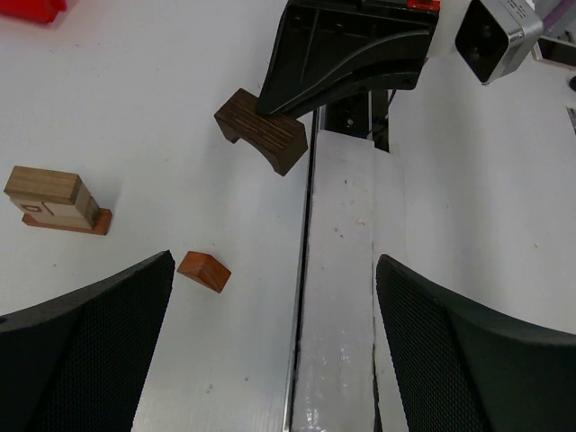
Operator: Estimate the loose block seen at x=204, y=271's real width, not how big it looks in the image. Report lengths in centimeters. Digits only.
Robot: 3.2
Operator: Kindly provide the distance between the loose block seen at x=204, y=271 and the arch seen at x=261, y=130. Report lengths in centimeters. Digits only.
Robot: 21.6
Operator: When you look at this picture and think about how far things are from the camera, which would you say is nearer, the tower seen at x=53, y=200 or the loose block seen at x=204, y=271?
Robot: tower
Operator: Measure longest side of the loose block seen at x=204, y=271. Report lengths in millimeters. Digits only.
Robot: 58
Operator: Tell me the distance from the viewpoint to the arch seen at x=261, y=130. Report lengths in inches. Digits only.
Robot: 9.3
